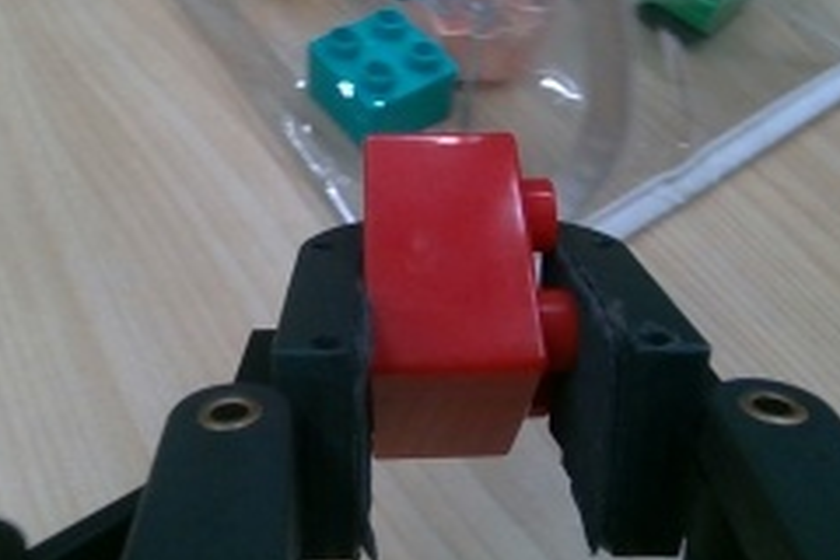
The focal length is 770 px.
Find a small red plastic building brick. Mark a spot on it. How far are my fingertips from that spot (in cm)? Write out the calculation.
Where the fingertips would meet: pixel (455, 275), depth: about 11.2 cm
Small red plastic building brick: pixel (449, 288), depth: about 8.7 cm
Forward = object depth - fingertip depth = 8.7 - 11.2 = -2.5 cm
Right of the fingertips: about -0.3 cm
Down from the fingertips: about 0.0 cm
Total distance = sqrt(forward^2 + right^2 + down^2) = sqrt((-2.5)^2 + (-0.3)^2 + 0.0^2) = 2.5 cm
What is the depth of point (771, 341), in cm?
19.7
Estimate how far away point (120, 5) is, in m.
0.24
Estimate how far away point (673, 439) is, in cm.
7.3
